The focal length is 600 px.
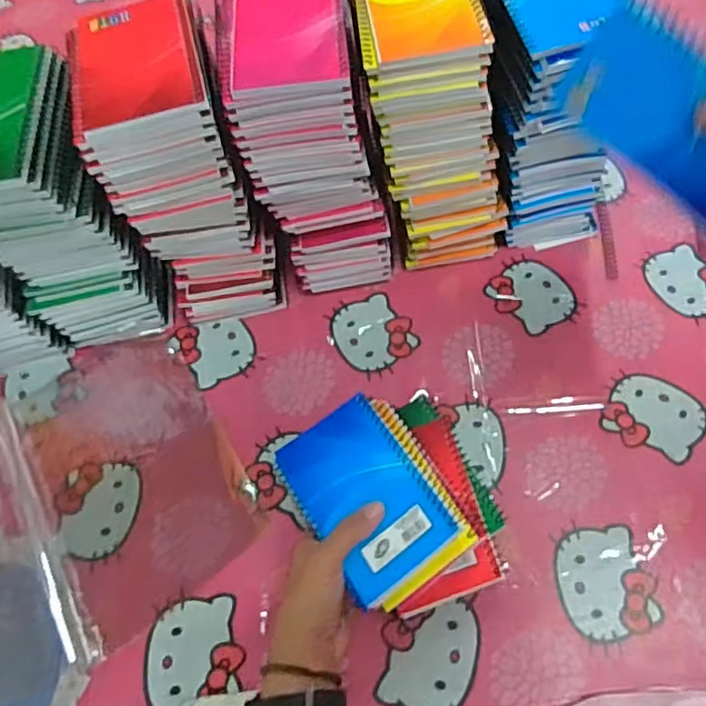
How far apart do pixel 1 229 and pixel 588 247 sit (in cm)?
51.2

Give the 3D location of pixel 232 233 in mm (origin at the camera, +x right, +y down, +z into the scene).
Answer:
(-103, -109, 547)

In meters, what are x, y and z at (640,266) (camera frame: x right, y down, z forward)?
(0.292, -0.088, 0.568)

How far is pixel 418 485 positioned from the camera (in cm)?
46.3

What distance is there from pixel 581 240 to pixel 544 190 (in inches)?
3.29

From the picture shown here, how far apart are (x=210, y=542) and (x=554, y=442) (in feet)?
0.985

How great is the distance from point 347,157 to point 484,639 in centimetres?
38.4

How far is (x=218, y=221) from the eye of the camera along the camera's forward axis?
515mm

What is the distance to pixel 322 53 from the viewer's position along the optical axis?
1.329 ft

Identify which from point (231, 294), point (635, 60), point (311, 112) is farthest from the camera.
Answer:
point (231, 294)

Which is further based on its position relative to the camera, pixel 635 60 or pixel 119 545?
pixel 119 545

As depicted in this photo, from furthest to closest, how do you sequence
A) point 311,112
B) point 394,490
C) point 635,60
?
point 394,490
point 311,112
point 635,60

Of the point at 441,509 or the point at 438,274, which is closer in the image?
the point at 441,509

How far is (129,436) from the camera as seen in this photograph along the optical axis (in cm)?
60.4

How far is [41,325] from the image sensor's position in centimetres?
59.6

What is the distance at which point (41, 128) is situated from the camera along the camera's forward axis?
442 mm

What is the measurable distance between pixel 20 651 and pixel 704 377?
0.594 metres

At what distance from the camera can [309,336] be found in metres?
0.612

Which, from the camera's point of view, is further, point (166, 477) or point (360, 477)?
point (166, 477)

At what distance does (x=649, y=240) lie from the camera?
1.892ft

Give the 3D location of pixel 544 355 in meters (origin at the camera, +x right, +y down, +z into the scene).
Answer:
(0.184, 0.000, 0.555)

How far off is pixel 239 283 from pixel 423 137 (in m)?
0.237

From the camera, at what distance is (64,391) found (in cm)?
64.1
